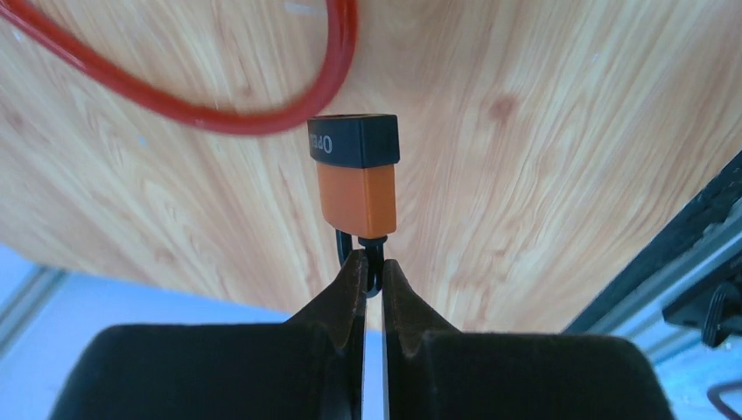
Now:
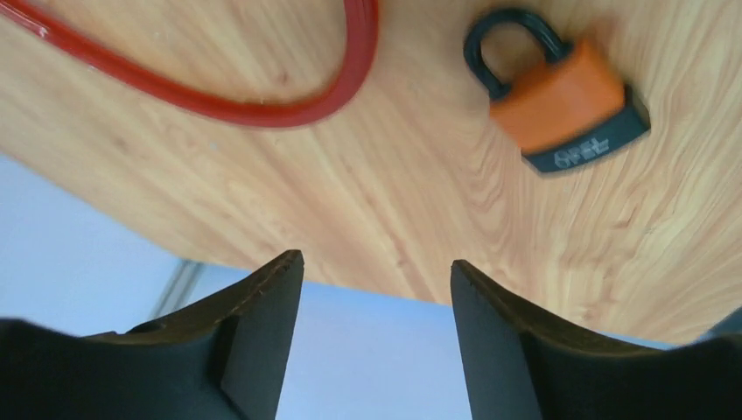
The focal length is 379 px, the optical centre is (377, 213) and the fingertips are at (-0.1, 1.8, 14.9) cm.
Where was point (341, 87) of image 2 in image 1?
[301, 109]
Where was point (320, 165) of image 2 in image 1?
[256, 175]
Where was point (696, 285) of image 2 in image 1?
[543, 307]
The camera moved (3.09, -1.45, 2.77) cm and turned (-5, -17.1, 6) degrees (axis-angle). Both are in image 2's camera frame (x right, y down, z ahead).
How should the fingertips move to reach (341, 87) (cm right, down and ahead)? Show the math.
In image 1: (301, 109)
Lens distortion: small
Without the rotation = (301, 109) rotated by (5, 17.1, -6) degrees = (402, 77)
Parallax in x = 402 - 341 = 61 px
Pixels from centre = 402 - 377 = 25 px
Depth = (focal length × move right - pixels from centre × move ahead) / parallax = (379 × 3.09 - 25 × 2.77) / 61 = (1171.11 - 69.25) / 61 = 1101.86 / 61 = 18.1 cm
Right of the camera = (x - centre x) × depth / focal length = (341 - 377) × 18.1 / 379 = -1.7 cm
Down from the camera = (y - centre y) × depth / focal length = (87 - 213) × 18.1 / 379 = -6.0 cm
Offset = (right, down, depth) - fingertips = (-1.7, -6.0, 18.1) - (-0.1, 1.8, 14.9) = (-1.6, -7.8, 3.2) cm
Is that point where the fingertips would close? no
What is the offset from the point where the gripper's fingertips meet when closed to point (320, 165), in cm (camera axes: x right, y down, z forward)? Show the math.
In image 1: (256, 175)
Lens distortion: small
Without the rotation = (256, 175) rotated by (5, 17.1, -6) degrees = (367, 150)
Parallax in x = 367 - 320 = 47 px
Pixels from centre = 367 - 377 = -10 px
Depth = (focal length × move right - pixels from centre × move ahead) / parallax = (379 × 3.09 - (-10) × 2.77) / 47 = (1171.11 - (-27.7)) / 47 = 1198.81 / 47 = 25.5 cm
Right of the camera = (x - centre x) × depth / focal length = (320 - 377) × 25.5 / 379 = -3.8 cm
Down from the camera = (y - centre y) × depth / focal length = (165 - 213) × 25.5 / 379 = -3.2 cm
Offset = (right, down, depth) - fingertips = (-3.8, -3.2, 25.5) - (-0.1, 1.8, 14.9) = (-3.7, -5.0, 10.6) cm
Is that point where the fingertips would close? no
